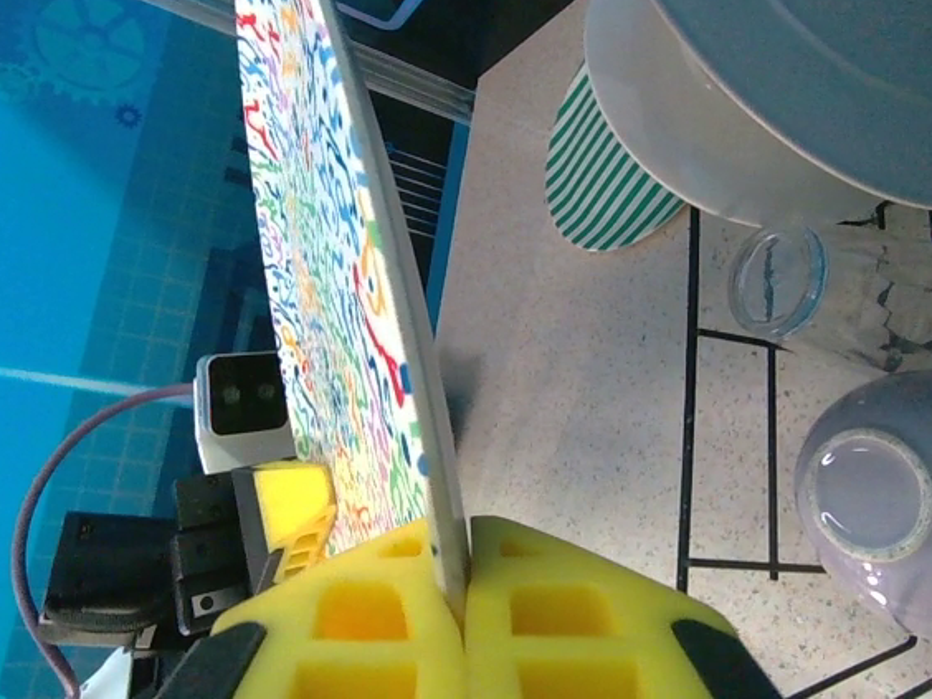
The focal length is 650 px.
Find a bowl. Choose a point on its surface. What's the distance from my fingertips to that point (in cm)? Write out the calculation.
Where the fingertips would meet: pixel (466, 549), depth: about 9.3 cm
Bowl: pixel (889, 466), depth: about 24.9 cm
Ahead = object depth - fingertip depth = 24.9 - 9.3 = 15.6 cm
Right of the fingertips: about 16.7 cm
Down from the fingertips: about 2.7 cm
Distance = sqrt(ahead^2 + right^2 + down^2) = sqrt(15.6^2 + 16.7^2 + 2.7^2) = 23.0 cm
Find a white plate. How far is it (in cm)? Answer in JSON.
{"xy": [706, 149], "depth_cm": 32.2}
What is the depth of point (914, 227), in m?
0.344
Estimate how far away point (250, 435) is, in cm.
33.1
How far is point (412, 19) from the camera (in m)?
0.834
